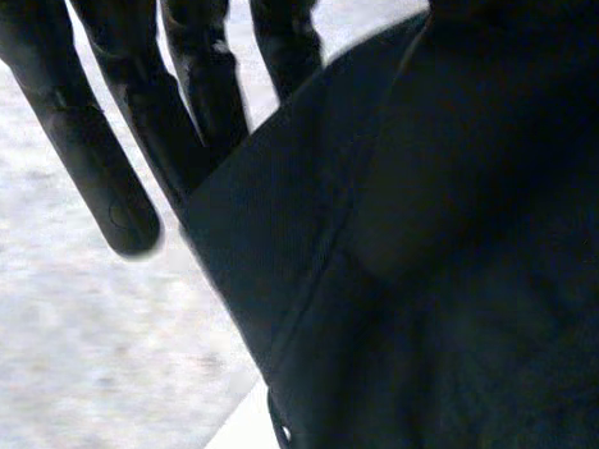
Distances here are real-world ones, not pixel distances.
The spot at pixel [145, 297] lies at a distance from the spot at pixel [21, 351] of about 15.8 cm.
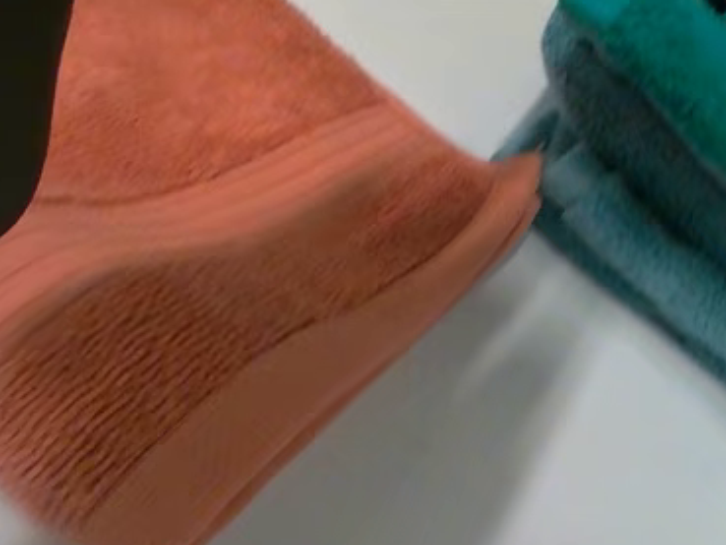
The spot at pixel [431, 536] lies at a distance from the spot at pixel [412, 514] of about 0.7 cm.
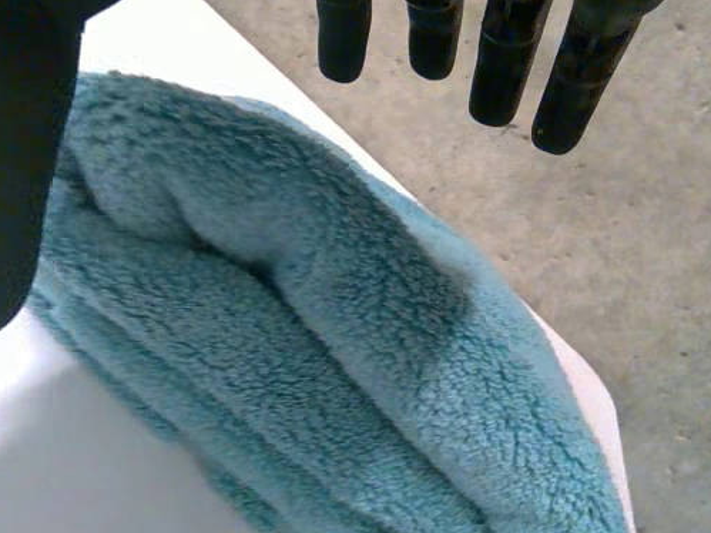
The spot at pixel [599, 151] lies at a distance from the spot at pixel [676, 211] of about 8.2 cm.
